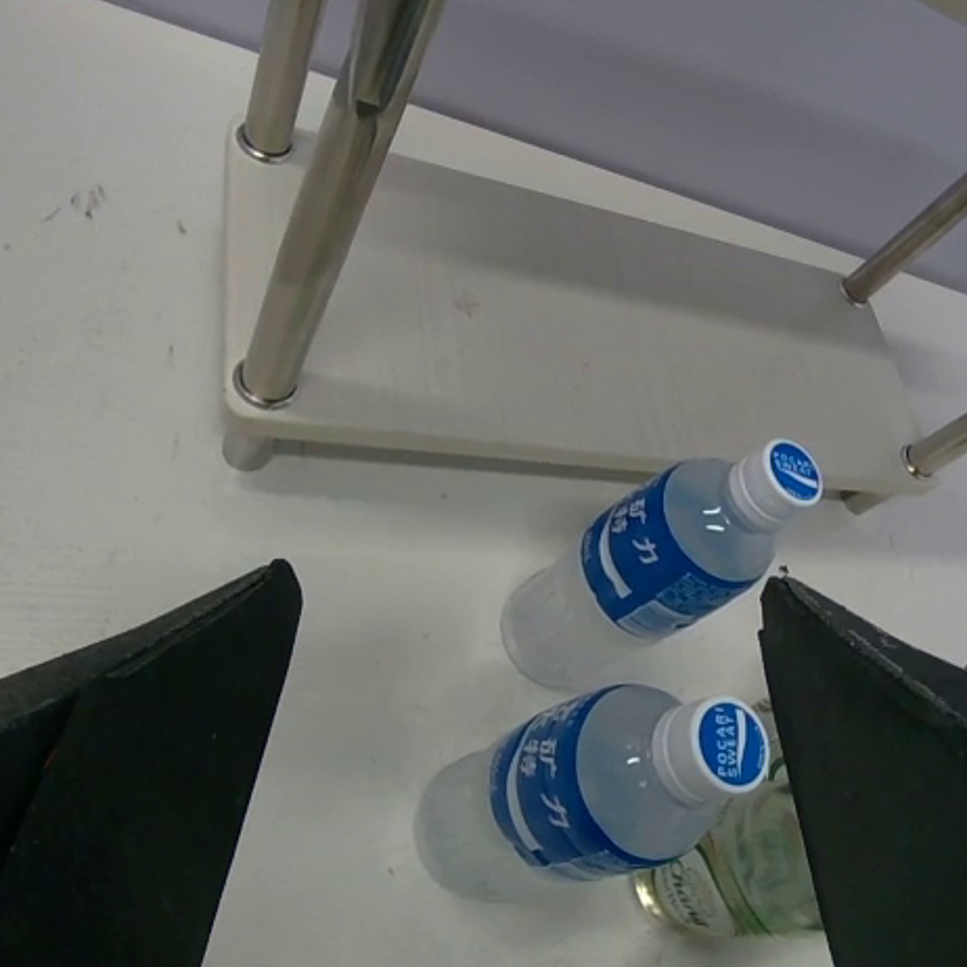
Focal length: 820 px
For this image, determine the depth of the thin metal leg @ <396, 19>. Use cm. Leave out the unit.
22.9

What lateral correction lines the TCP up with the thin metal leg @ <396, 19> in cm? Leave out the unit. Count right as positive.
-4.2

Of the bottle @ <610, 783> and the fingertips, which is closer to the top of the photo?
the fingertips

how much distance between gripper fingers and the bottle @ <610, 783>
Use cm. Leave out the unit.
13.8

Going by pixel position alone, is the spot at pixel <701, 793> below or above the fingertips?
below

